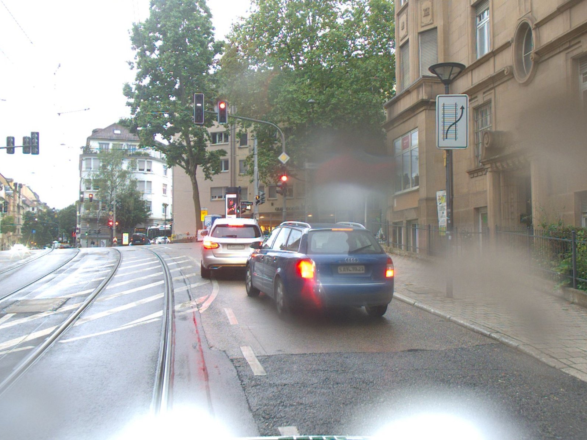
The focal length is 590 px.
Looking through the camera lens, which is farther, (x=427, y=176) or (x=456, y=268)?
(x=427, y=176)

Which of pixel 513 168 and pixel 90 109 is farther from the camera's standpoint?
pixel 90 109

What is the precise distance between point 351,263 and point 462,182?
43.0 feet

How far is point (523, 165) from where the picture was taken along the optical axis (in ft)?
54.6

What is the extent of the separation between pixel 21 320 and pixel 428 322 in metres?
6.13

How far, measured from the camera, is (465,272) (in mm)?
16203

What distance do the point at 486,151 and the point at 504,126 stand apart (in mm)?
945

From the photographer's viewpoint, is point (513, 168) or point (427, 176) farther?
point (427, 176)

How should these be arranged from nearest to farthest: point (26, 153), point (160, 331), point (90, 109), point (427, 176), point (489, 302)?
point (160, 331)
point (489, 302)
point (427, 176)
point (90, 109)
point (26, 153)

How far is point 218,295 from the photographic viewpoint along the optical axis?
11.9 metres

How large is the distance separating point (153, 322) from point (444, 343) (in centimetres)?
406

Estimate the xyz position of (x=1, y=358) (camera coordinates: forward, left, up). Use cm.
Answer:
(663, 327, -147)

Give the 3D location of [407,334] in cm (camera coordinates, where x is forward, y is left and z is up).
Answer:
(812, -157, -150)

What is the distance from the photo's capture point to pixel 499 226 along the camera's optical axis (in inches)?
676

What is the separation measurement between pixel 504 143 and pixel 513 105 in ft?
3.80

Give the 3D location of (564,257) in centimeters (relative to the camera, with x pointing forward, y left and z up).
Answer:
(1189, -543, -73)

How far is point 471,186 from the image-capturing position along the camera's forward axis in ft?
65.1

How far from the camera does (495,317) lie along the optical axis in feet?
30.5

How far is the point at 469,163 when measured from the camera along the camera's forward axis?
19962 millimetres

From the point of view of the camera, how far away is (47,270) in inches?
727

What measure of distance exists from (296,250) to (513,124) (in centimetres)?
1111

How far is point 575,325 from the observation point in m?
8.51

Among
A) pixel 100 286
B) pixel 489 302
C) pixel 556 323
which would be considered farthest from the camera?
pixel 100 286
